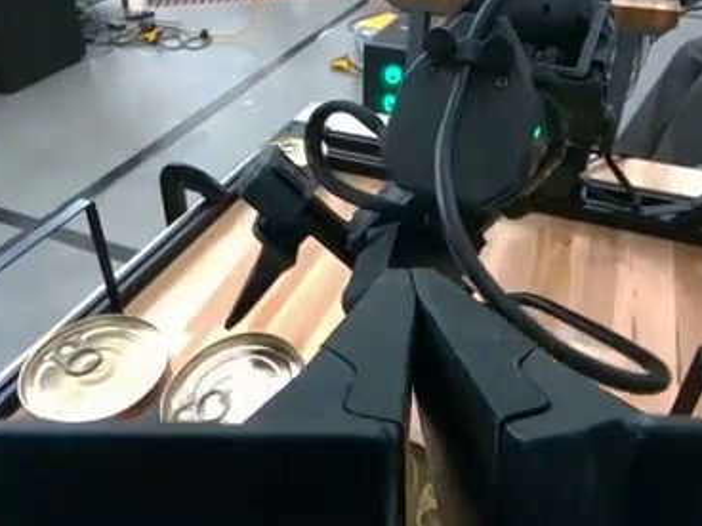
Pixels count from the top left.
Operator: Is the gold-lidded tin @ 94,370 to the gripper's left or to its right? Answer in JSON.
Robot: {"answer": "left"}
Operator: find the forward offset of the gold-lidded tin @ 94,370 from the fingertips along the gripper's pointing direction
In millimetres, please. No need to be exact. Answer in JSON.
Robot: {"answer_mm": 214}
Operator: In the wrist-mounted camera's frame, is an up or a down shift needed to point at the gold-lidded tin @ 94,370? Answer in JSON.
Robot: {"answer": "down"}
